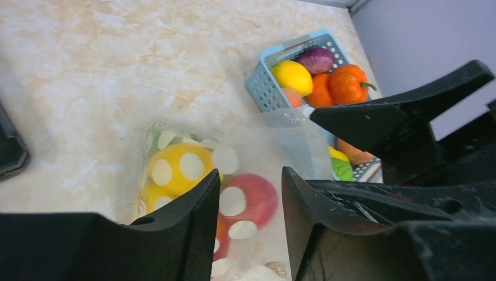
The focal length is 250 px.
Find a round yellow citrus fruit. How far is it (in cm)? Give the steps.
Location: (290, 72)
Edges: (272, 67), (312, 85)
Apparent size = sqrt((312 - 272)^2 + (85 - 67)^2) = 44 px
True size ≈ 8.3 cm
Depth = focal length * true size / apparent size = 250 * 8.3 / 44 = 47.2 cm
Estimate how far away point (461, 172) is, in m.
0.154
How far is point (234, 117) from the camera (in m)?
0.454
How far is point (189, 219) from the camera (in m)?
0.077
